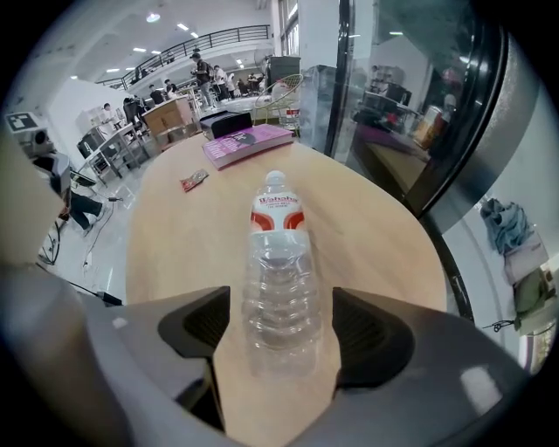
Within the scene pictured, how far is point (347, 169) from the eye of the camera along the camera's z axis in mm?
271

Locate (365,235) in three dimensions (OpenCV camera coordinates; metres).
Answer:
(0.127, 0.015, 0.174)

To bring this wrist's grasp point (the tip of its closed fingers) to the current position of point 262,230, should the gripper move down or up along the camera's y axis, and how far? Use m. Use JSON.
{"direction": "up", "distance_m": 0.048}

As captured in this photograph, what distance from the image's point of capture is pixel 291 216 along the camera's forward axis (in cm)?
12.1

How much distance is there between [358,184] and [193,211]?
32.6 centimetres

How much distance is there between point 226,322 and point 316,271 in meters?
0.111

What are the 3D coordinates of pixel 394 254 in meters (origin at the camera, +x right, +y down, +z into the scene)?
(0.166, 0.042, 0.153)

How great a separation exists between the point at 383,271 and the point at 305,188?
0.604ft

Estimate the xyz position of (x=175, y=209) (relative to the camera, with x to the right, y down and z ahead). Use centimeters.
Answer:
(-21.0, -3.1, 22.6)

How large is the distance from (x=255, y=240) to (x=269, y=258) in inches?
0.88

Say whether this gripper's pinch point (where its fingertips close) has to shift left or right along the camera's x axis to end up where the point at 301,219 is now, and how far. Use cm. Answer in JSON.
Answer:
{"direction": "right", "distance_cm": 2.9}

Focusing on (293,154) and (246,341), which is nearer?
(246,341)

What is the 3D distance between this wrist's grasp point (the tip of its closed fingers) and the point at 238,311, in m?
0.061

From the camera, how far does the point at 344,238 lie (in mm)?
174

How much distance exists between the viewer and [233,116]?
13.58 inches

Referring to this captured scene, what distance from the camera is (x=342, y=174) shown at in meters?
0.262

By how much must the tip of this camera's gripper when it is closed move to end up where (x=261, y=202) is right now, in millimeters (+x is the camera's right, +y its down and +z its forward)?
(-11, -76, 26)

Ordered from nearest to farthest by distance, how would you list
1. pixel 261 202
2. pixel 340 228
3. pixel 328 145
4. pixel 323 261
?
pixel 261 202
pixel 323 261
pixel 340 228
pixel 328 145

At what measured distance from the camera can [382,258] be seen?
0.152 meters

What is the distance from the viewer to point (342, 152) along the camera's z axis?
1.375 feet

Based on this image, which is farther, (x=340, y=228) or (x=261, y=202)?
(x=340, y=228)

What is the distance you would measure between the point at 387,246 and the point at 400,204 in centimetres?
11.9

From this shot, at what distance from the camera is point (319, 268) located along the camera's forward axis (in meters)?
0.153

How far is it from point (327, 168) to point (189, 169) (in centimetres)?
36.6

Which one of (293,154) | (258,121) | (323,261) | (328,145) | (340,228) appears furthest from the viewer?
(258,121)

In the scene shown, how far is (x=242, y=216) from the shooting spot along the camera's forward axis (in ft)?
0.672

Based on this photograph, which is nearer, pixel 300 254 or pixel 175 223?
pixel 300 254
